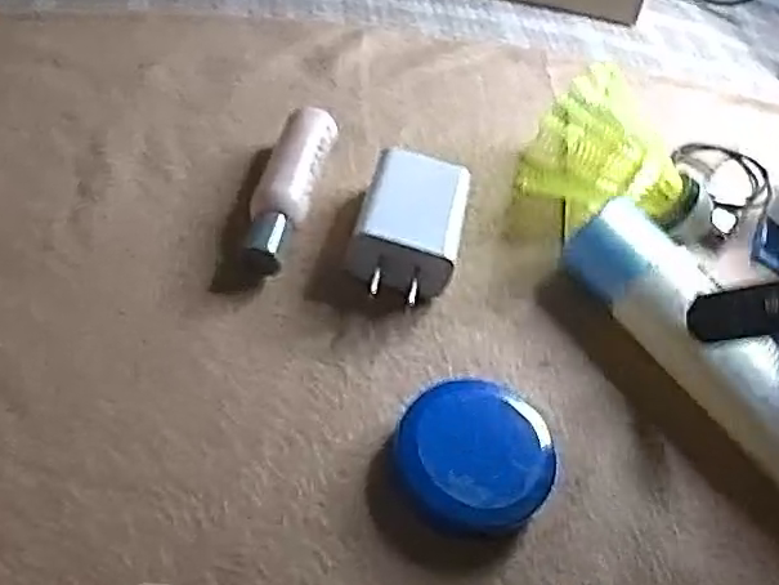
Give me the width of the blue round lid, please.
(A) 1.9 inches
(B) 2.8 inches
(C) 1.4 inches
(D) 1.0 inches
Answer: A
Estimate the camera's range to the blue round lid.
(A) 9.1 inches
(B) 13.5 inches
(C) 6.1 inches
Answer: A
Can you measure the pink tube @ (292,177) to the white charger @ (404,224)?
(A) 6.0 inches
(B) 1.7 inches
(C) 3.2 inches
(D) 0.9 inches
Answer: B
